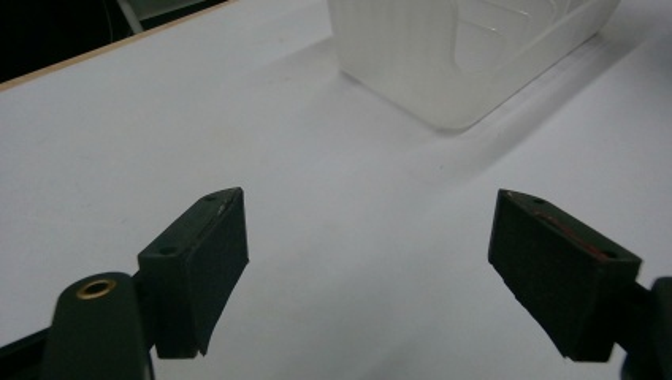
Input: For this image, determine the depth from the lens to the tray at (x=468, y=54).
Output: It's about 22 cm away.
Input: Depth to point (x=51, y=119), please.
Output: 28 cm or so.
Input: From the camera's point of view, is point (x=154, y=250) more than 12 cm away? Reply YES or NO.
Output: NO
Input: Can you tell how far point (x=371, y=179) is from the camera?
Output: Around 22 cm.
